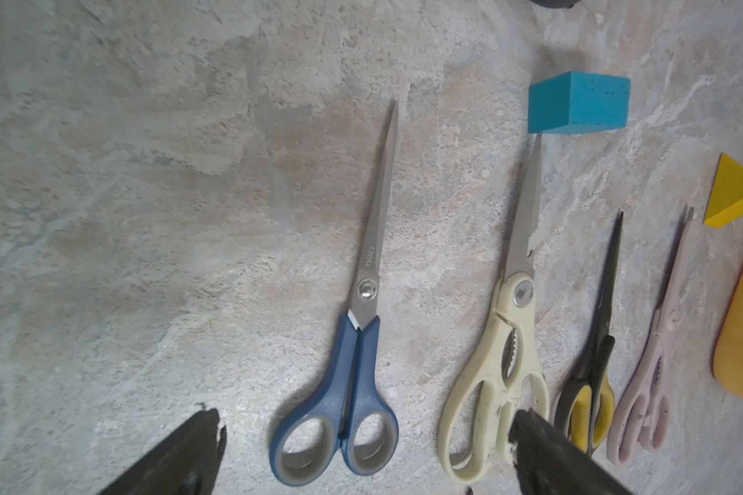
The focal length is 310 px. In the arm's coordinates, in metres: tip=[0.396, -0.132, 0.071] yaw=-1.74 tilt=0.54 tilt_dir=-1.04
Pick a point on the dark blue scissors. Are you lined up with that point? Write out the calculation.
Dark blue scissors: at (344, 399)
Where the gripper would land: (316, 342)
Offset right in the image ≈ 0.011 m
Offset up in the image ≈ -0.025 m
Image right, in the arm's axes = (cos(yaw), sin(yaw)) = (cos(-1.74), sin(-1.74)) = (-0.168, -0.986)
Image up, in the arm's axes = (-sin(yaw), cos(yaw)) = (0.986, -0.168)
Move = offset right × image right + offset up × image up = 0.011 × (-0.168, -0.986) + (-0.025) × (0.986, -0.168) = (-0.026, -0.007) m
New position = tip + move = (0.396, -0.132) + (-0.026, -0.007) = (0.370, -0.139) m
Length of the move = √((-0.026)² + (-0.007)²) = 0.027 m
Lined up (within 0.02 m)? 0.027 ≥ 0.02, so no
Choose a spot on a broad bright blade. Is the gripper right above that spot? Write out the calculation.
Broad bright blade: at (519, 257)
Where the gripper would land: (316, 342)
Offset right in the image ≈ 0.118 m
Offset up in the image ≈ 0.031 m
Image right, in the arm's axes = (cos(yaw), sin(yaw)) = (cos(-1.74), sin(-1.74)) = (-0.168, -0.986)
Image up, in the arm's axes = (-sin(yaw), cos(yaw)) = (0.986, -0.168)
Move = offset right × image right + offset up × image up = 0.118 × (-0.168, -0.986) + 0.031 × (0.986, -0.168) = (0.011, -0.122) m
New position = tip + move = (0.396, -0.132) + (0.011, -0.122) = (0.407, -0.254) m
Length of the move = √(0.011² + (-0.122)²) = 0.122 m
Lined up (within 0.02 m)? 0.122 ≥ 0.02, so no
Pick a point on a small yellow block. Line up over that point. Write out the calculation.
Small yellow block: at (738, 190)
Where the gripper would land: (316, 342)
Offset right in the image ≈ 0.355 m
Offset up in the image ≈ 0.069 m
Image right, in the arm's axes = (cos(yaw), sin(yaw)) = (cos(-1.74), sin(-1.74)) = (-0.168, -0.986)
Image up, in the arm's axes = (-sin(yaw), cos(yaw)) = (0.986, -0.168)
Move = offset right × image right + offset up × image up = 0.355 × (-0.168, -0.986) + 0.069 × (0.986, -0.168) = (0.008, -0.362) m
New position = tip + move = (0.396, -0.132) + (0.008, -0.362) = (0.404, -0.494) m
Length of the move = √(0.008² + (-0.362)²) = 0.362 m
Already lined up (within 0.02 m)? 0.362 ≥ 0.02, so no
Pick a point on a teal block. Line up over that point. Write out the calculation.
Teal block: at (579, 102)
Where the gripper would land: (316, 342)
Offset right in the image ≈ 0.131 m
Offset up in the image ≈ 0.108 m
Image right, in the arm's axes = (cos(yaw), sin(yaw)) = (cos(-1.74), sin(-1.74)) = (-0.168, -0.986)
Image up, in the arm's axes = (-sin(yaw), cos(yaw)) = (0.986, -0.168)
Move = offset right × image right + offset up × image up = 0.131 × (-0.168, -0.986) + 0.108 × (0.986, -0.168) = (0.084, -0.147) m
New position = tip + move = (0.396, -0.132) + (0.084, -0.147) = (0.480, -0.279) m
Length of the move = √(0.084² + (-0.147)²) = 0.169 m
Already lined up (within 0.02 m)? 0.169 ≥ 0.02, so no
